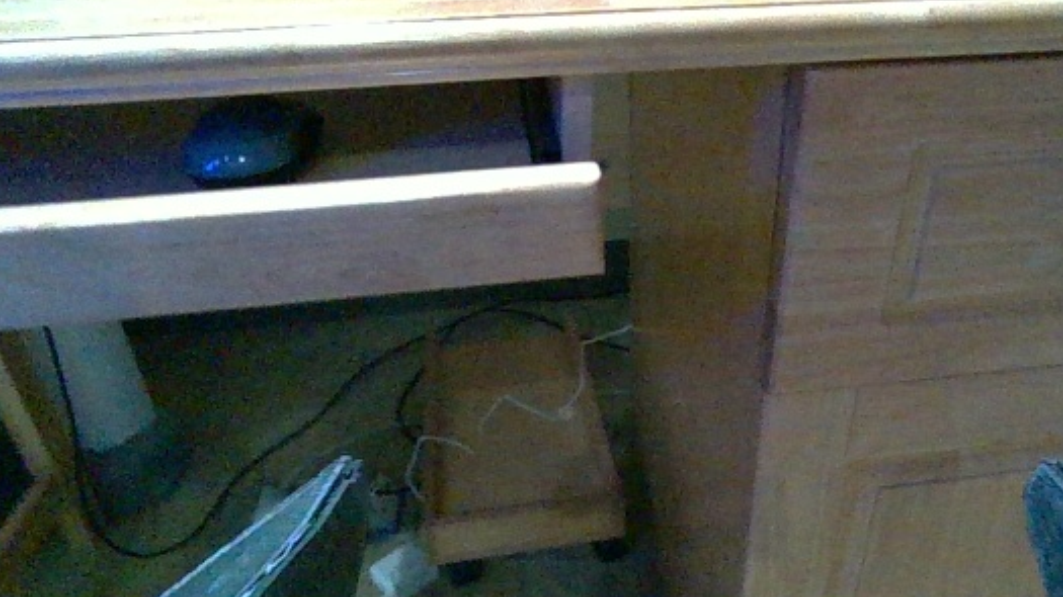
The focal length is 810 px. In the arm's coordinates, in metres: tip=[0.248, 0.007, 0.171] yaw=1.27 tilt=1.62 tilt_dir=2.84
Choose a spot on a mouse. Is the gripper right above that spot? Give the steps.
Mouse: at (252, 138)
Going straight down, the gripper lands at: (687, 489)
Offset right in the picture ≈ -0.169 m
Offset up in the picture ≈ 0.258 m
Picture right, in the arm's axes = (cos(yaw), sin(yaw)) = (cos(1.27), sin(1.27)) = (0.296, 0.955)
Picture up, in the arm's axes = (-sin(yaw), cos(yaw)) = (-0.955, 0.296)
Move = offset right · picture right + offset up · picture up = -0.169 · (0.296, 0.955) + 0.258 · (-0.955, 0.296) = (-0.296, -0.085) m
New position = tip + move = (0.248, 0.007) + (-0.296, -0.085) = (-0.048, -0.078) m
Length of the move = √((-0.296)² + (-0.085)²) = 0.308 m
Lined up (within 0.02 m)? 0.308 ≥ 0.02, so no
